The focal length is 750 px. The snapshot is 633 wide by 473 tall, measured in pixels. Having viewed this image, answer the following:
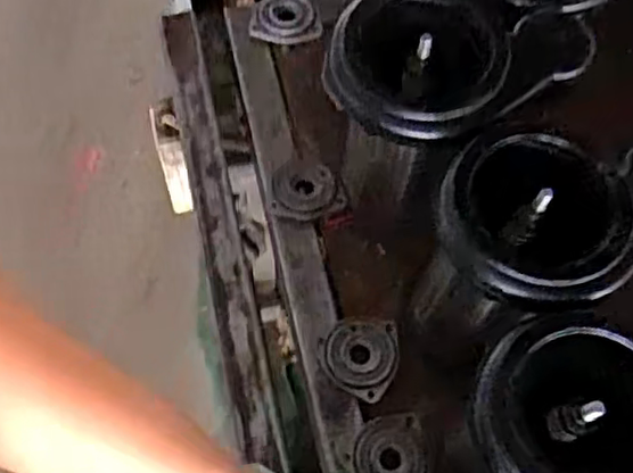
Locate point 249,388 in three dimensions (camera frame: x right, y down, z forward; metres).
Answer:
(-0.051, 0.115, 0.568)

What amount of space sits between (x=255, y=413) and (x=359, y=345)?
0.316ft

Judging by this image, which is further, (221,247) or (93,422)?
(221,247)

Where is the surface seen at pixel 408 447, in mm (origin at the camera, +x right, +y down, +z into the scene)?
(69, 159, 565)

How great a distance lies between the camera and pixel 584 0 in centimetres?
53.1

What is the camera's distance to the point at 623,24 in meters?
0.79

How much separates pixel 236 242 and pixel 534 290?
0.906ft

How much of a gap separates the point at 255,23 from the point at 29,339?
1.421 ft

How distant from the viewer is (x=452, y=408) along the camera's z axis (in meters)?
0.58

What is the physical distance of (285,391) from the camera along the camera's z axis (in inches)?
53.24

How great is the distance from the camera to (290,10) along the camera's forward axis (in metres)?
0.73

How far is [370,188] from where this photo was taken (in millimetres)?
638

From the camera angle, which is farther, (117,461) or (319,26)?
(319,26)

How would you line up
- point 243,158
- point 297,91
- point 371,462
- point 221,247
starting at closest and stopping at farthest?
1. point 371,462
2. point 221,247
3. point 297,91
4. point 243,158

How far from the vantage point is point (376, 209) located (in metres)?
0.63

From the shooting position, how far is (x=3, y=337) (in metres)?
0.38

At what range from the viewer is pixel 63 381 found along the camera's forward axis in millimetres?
385

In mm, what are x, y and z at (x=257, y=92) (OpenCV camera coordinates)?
(-55, -134, 703)

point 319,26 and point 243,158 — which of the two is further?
point 243,158

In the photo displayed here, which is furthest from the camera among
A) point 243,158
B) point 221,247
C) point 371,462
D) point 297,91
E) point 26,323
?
point 243,158

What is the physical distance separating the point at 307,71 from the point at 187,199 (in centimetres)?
29.8

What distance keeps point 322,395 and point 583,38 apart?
318mm

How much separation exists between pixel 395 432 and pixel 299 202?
21.0 cm
